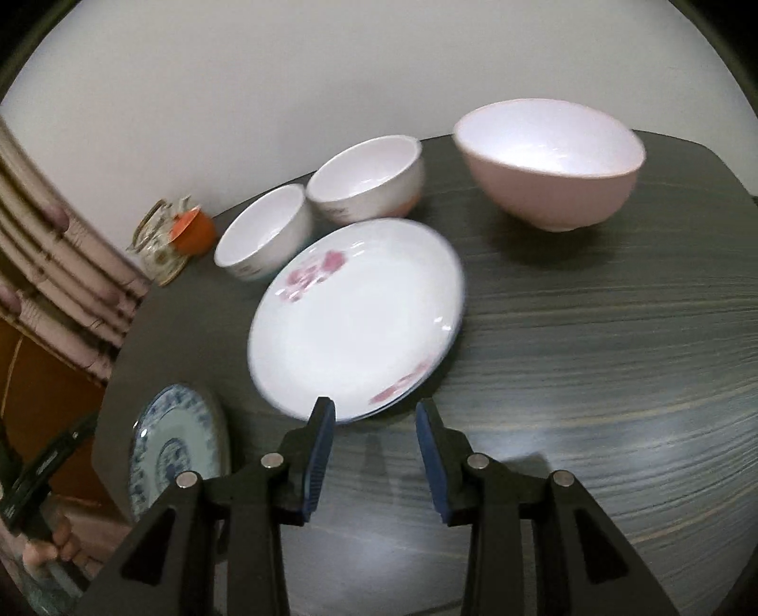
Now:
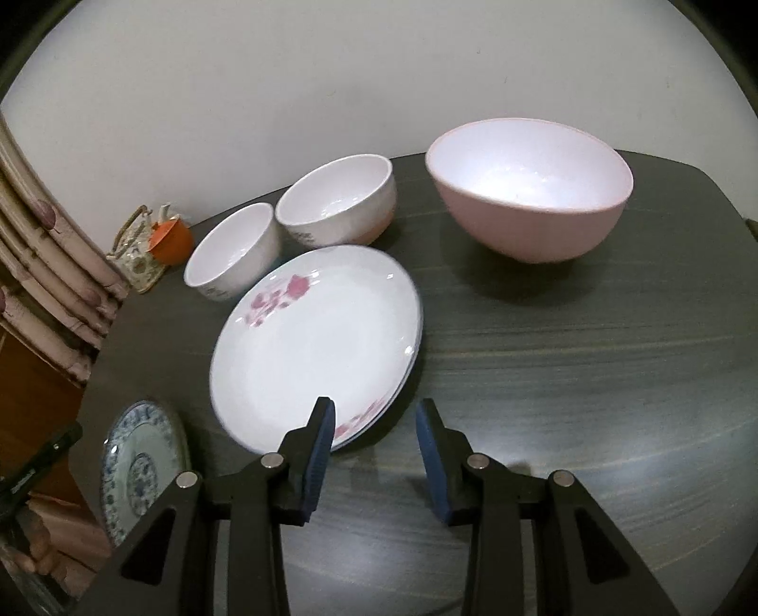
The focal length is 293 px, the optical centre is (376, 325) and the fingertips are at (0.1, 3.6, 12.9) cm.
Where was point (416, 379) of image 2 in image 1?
[459, 341]
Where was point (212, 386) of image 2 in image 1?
[251, 363]
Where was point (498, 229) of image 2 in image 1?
[528, 197]
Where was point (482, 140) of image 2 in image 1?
[507, 118]
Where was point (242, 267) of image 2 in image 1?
[276, 244]
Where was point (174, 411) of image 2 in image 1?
[209, 391]
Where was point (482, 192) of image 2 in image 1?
[513, 162]
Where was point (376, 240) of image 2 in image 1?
[408, 214]
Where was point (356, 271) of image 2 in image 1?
[393, 243]
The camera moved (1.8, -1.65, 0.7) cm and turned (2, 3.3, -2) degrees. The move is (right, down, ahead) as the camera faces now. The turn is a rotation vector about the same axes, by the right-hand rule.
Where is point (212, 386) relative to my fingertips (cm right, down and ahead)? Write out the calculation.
Same point in image 1: (251, 363)
Lens distortion: too large to triangulate
Estimated depth ≈ 20.0 cm
Right of the camera ≈ -12.9 cm
Down from the camera ≈ 4.8 cm
From the fingertips = (right, down, depth) - fingertips = (-12.9, 4.8, 20.0) - (0.1, 3.6, 12.9) = (-13.0, 1.2, 7.1) cm
Between the fingers? no
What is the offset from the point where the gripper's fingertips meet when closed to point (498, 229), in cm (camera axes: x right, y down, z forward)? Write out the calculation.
Same point in image 1: (528, 197)
Lens distortion: too large to triangulate
Estimated depth ≈ 15.4 cm
Right of the camera ≈ 7.1 cm
Down from the camera ≈ -5.6 cm
From the fingertips = (right, down, depth) - fingertips = (7.1, -5.6, 15.4) - (0.1, 3.6, 12.9) = (7.0, -9.2, 2.5) cm
Between the fingers? no
